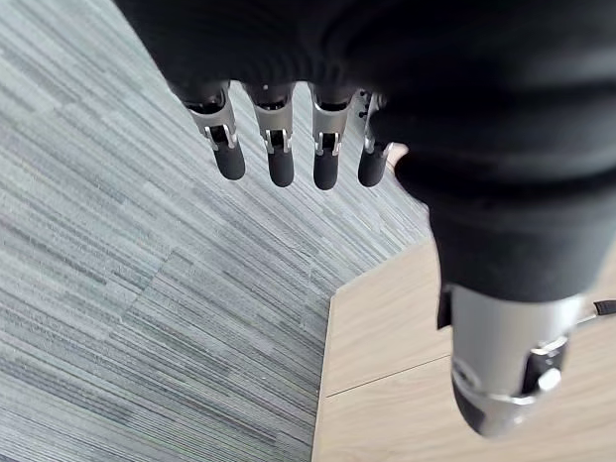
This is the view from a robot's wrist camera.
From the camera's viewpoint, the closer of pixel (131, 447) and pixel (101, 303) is pixel (131, 447).
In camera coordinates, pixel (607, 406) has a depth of 404 mm.
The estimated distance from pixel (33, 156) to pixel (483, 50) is 970 mm.
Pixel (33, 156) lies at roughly 727 mm from the camera.
